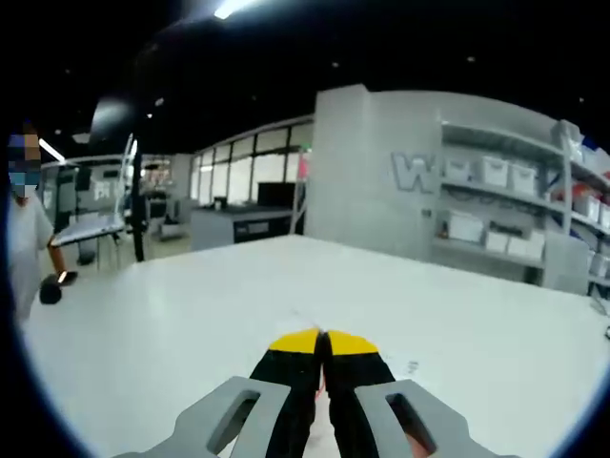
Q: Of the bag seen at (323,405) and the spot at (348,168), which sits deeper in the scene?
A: The farther one is the spot at (348,168).
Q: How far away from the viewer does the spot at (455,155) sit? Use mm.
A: Roughly 1754 mm.
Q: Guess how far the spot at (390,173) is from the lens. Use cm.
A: The spot at (390,173) sits about 229.9 cm away.
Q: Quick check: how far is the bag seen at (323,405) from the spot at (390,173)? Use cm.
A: Estimated: 251.3 cm.
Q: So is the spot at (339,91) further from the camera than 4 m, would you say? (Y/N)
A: N
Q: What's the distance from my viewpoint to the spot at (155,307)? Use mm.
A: Estimated at 276 mm.
